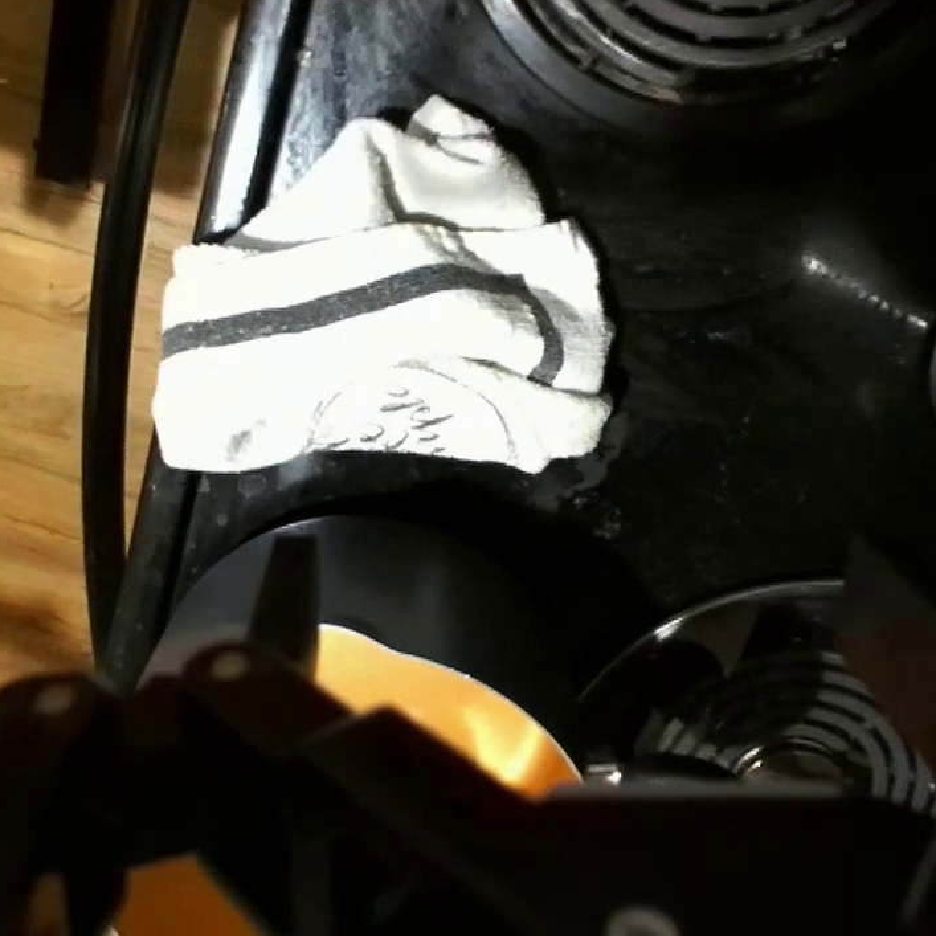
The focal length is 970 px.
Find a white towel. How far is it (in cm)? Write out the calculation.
Location: (384, 325)
Opposite edges: (168, 285), (597, 285)
Size in pixels = 597 - 168 = 429 px
Real size ≈ 18.7 cm
Distance = focal length * real size / size in pixels = 970 * 18.7 / 429 = 42.3 cm
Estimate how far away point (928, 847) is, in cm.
7.9
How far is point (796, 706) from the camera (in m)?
0.522
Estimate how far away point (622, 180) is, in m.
0.433
